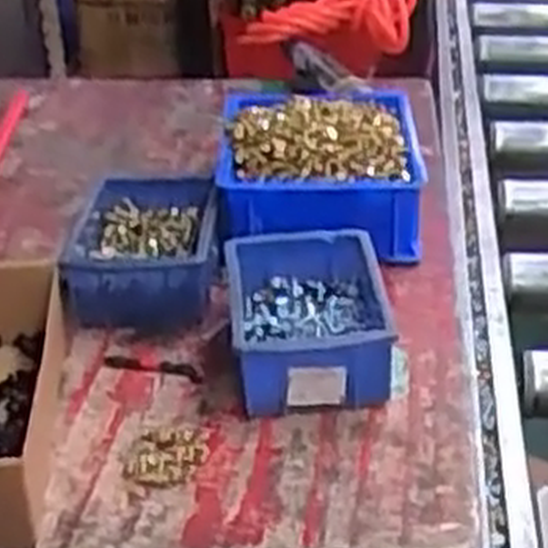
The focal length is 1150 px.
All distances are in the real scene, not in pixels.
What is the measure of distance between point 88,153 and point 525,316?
41.6 centimetres

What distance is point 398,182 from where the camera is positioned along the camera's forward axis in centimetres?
81.3

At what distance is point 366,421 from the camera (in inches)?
26.18

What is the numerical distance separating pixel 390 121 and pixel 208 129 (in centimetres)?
26.5

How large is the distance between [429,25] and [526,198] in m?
0.394

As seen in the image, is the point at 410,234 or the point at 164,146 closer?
the point at 410,234

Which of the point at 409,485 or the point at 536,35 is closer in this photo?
the point at 409,485

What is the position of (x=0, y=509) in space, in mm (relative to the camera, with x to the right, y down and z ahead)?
(-133, 115, 569)

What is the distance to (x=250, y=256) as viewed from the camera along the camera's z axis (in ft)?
2.554

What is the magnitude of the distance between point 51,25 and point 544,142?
163.5 centimetres

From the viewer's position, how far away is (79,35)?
274.6 cm

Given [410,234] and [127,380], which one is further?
[410,234]

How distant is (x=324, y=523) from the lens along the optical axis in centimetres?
58.8

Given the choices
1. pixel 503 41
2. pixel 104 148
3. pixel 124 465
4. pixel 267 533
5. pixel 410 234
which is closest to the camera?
pixel 267 533

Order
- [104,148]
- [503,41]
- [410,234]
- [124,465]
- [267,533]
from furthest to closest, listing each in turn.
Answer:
[503,41] → [104,148] → [410,234] → [124,465] → [267,533]

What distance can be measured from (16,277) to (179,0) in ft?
6.219

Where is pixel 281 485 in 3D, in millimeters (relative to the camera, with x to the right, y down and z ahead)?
(4, 115, 618)

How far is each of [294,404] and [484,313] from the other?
213 millimetres

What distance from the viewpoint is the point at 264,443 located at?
0.655m

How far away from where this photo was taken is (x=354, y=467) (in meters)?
0.625

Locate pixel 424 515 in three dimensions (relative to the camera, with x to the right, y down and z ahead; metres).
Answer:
(0.078, 0.126, 0.585)

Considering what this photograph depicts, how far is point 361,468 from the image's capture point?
24.61 inches

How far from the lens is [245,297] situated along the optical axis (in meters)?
0.761
